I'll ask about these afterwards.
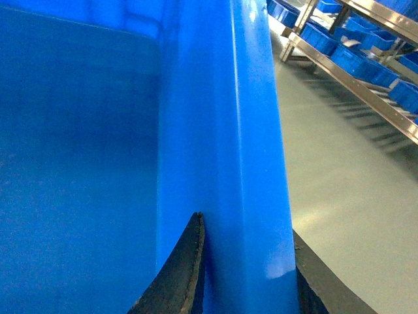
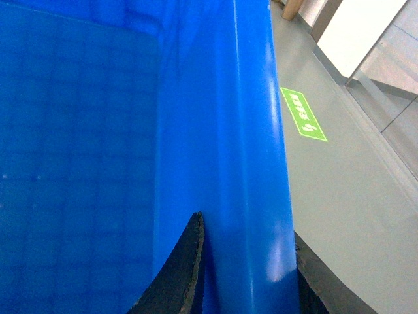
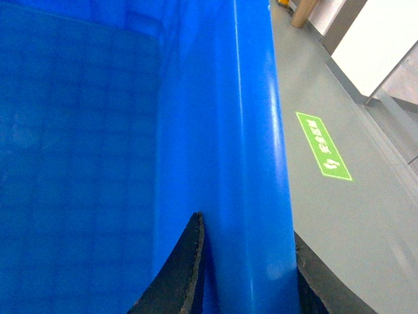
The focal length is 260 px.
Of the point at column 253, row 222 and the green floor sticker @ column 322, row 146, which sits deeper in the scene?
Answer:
the green floor sticker @ column 322, row 146
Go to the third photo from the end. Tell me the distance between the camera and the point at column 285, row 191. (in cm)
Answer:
7.6 cm
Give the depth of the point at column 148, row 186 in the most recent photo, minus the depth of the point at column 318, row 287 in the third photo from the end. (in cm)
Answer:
15.2 cm
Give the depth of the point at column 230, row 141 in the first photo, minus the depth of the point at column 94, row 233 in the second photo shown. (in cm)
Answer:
-11.7 cm
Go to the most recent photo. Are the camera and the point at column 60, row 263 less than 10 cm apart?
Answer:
nope
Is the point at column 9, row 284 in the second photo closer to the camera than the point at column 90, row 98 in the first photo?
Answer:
yep
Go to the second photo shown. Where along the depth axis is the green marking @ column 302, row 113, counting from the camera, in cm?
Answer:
204.5 cm
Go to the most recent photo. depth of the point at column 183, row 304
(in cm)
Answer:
6.0 cm
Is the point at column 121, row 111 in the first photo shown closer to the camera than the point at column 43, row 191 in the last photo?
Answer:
nope
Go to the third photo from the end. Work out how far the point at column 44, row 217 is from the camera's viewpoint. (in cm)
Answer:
19.0 cm
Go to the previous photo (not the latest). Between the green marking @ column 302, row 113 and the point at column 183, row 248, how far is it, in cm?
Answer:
212.9 cm
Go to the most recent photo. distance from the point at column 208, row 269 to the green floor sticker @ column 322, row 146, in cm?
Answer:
191.3 cm
